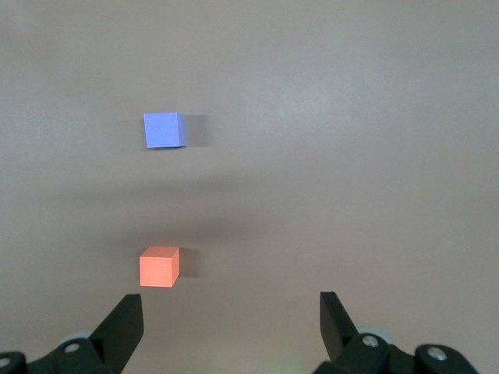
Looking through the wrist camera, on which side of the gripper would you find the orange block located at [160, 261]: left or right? Left.
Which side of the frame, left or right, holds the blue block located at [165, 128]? Left.
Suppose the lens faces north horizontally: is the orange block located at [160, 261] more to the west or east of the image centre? West.
